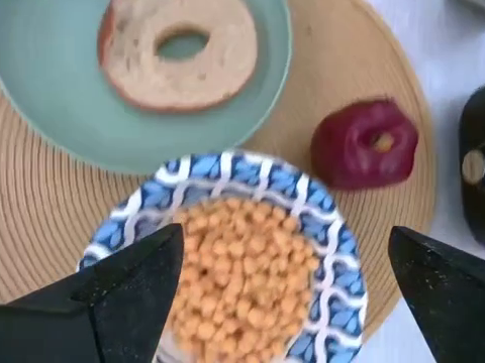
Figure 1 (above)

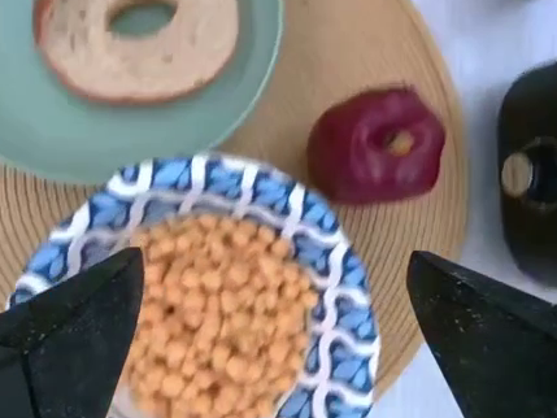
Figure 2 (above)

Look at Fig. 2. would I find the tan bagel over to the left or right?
left
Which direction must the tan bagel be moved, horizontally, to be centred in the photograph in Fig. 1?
right
